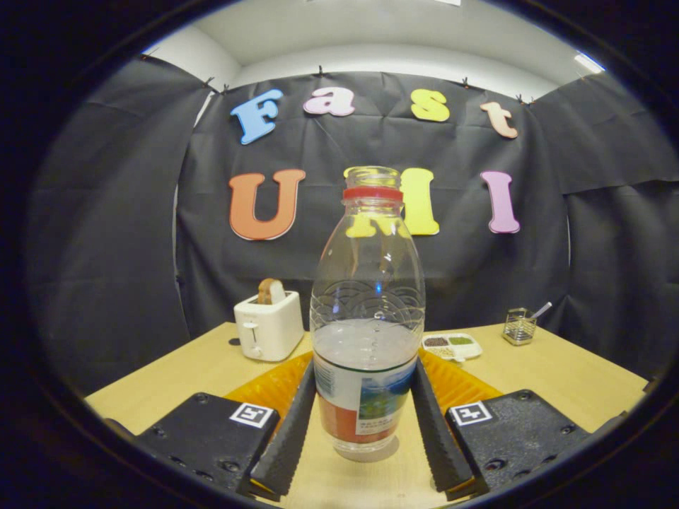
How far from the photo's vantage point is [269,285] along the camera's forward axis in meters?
0.590

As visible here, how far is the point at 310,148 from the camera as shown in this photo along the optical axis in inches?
32.90

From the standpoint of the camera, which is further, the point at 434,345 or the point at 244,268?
the point at 244,268

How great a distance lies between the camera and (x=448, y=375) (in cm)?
9.2

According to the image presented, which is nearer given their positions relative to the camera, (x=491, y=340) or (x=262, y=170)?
(x=491, y=340)

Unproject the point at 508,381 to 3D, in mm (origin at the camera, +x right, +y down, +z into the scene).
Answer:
(349, 307, 316)

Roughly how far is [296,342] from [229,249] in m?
0.471

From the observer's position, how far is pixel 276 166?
2.737 ft

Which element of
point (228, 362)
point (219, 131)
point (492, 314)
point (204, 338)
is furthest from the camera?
point (219, 131)

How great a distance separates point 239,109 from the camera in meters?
0.882

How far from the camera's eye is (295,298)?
2.097 ft

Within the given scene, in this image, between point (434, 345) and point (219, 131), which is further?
point (219, 131)

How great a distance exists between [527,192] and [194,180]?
1478mm

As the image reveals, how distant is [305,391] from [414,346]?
2.35 inches

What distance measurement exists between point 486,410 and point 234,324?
87.0cm

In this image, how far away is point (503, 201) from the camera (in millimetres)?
764

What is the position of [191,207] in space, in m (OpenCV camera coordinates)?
(-0.627, -0.230, 0.813)

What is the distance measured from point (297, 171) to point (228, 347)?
730 mm

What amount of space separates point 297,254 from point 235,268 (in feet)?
0.818

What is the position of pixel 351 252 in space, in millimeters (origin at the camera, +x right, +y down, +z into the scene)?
(5, -1, 100)

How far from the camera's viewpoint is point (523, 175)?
76.2cm

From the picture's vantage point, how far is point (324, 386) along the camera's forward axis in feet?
0.333

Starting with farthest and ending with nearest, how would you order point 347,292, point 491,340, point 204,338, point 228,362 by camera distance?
point 204,338 → point 491,340 → point 228,362 → point 347,292
